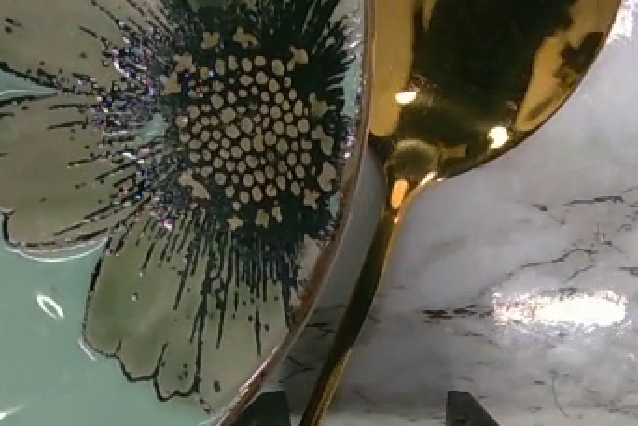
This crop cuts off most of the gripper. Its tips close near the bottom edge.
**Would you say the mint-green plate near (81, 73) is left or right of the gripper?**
Left

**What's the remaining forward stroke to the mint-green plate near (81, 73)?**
0.026 m

